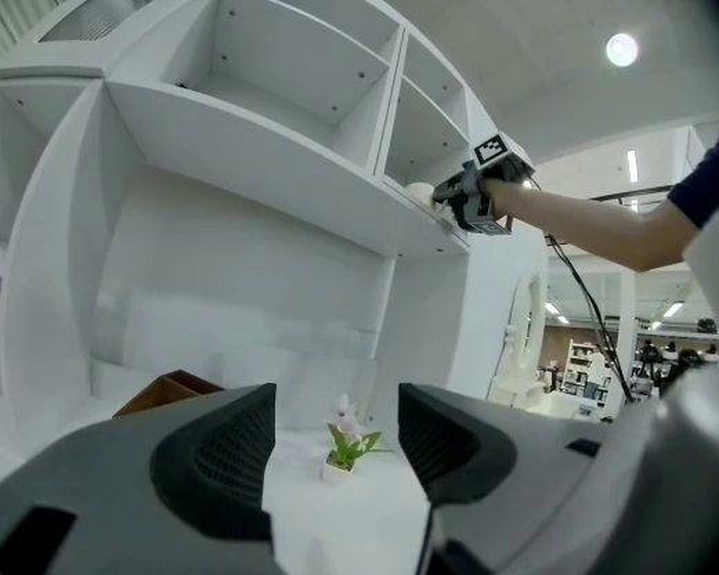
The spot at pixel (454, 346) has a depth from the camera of 42.1 centimeters.
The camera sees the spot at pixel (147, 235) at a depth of 29.2 centimeters.
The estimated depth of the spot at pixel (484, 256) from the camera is 90.8 centimeters.
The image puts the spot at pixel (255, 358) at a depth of 40.8 centimeters.
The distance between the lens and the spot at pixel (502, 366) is 106.2 centimeters.
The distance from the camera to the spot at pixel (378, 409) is 53.1 centimeters.
